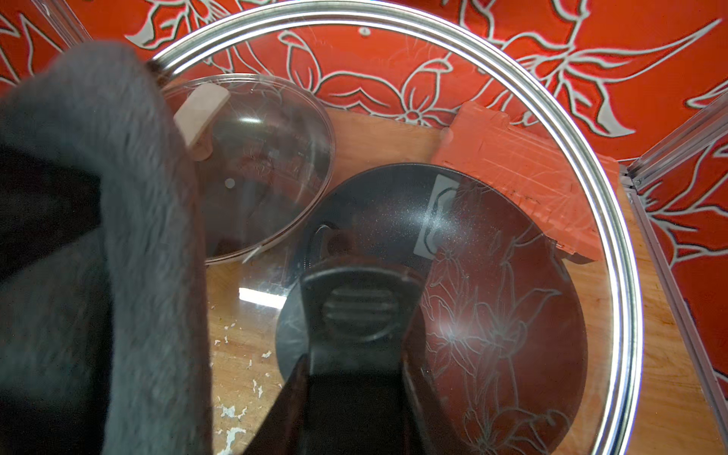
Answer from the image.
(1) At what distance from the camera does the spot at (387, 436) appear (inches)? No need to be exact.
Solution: About 3 inches.
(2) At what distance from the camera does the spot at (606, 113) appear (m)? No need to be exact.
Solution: It's roughly 0.48 meters from the lens.
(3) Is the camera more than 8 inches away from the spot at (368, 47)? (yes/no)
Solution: yes
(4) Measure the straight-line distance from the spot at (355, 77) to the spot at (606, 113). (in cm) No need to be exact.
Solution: About 48 centimeters.
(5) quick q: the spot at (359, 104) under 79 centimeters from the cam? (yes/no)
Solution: yes
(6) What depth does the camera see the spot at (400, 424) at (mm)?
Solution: Roughly 74 millimeters.
